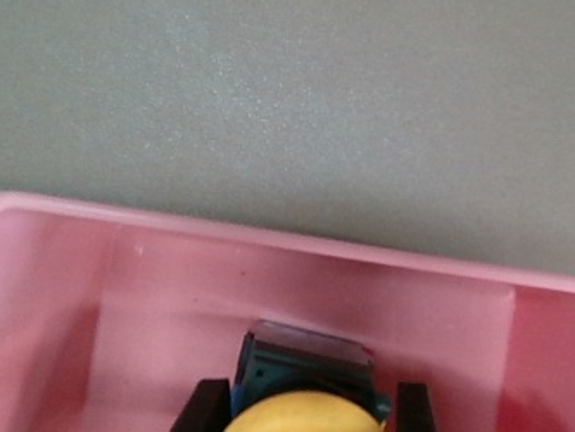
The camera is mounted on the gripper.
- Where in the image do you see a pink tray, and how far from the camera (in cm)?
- x=322, y=246, 14.4 centimeters
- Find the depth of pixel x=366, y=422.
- I'd say 13.3 centimeters.
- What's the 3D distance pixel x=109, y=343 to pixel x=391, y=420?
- 8.8 centimeters or so.
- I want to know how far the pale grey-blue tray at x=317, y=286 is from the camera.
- I can't spot any pale grey-blue tray.
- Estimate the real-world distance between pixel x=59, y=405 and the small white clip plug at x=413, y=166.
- No small white clip plug in view, so I can't say.
